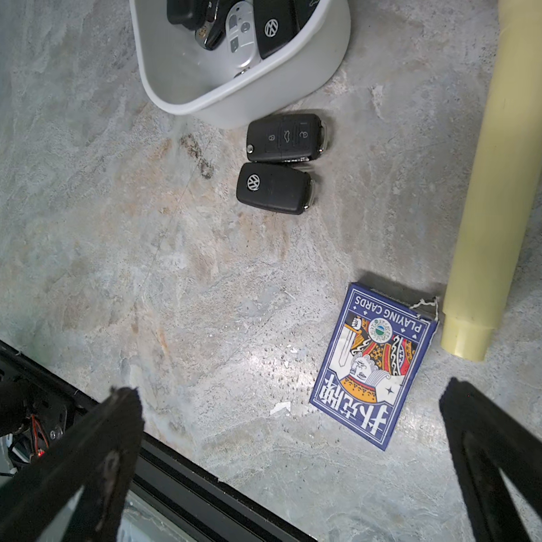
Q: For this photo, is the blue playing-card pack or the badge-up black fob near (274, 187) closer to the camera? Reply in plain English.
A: Checking the blue playing-card pack against the badge-up black fob near (274, 187), the one with less depth is the blue playing-card pack.
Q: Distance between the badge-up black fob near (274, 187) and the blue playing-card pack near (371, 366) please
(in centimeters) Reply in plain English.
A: Taking depth into account, the badge-up black fob near (274, 187) and the blue playing-card pack are 14.7 centimetres apart.
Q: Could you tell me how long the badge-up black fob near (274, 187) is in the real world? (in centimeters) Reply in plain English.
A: In real life, the badge-up black fob near (274, 187) is about 6.5 centimetres long.
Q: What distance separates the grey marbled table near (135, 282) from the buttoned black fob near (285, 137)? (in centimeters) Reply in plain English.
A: From the grey marbled table to the buttoned black fob near (285, 137) it is 21.5 centimetres.
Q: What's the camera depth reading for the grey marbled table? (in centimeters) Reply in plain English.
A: By my estimate, the grey marbled table is 32.8 centimetres from the camera.
